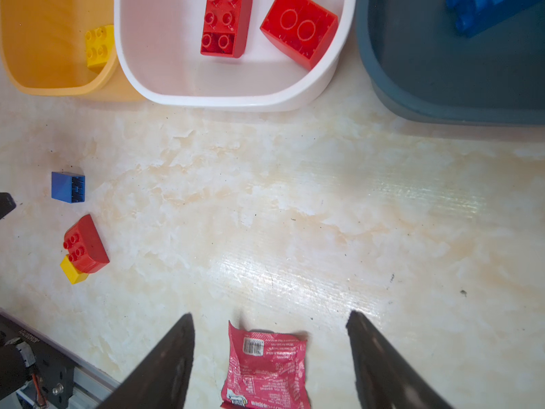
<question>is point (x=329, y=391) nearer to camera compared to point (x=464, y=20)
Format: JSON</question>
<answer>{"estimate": false}</answer>
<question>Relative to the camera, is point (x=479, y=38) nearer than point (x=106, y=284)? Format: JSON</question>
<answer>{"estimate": true}</answer>
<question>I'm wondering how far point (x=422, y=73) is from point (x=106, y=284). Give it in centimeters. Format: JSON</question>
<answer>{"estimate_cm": 38.7}</answer>
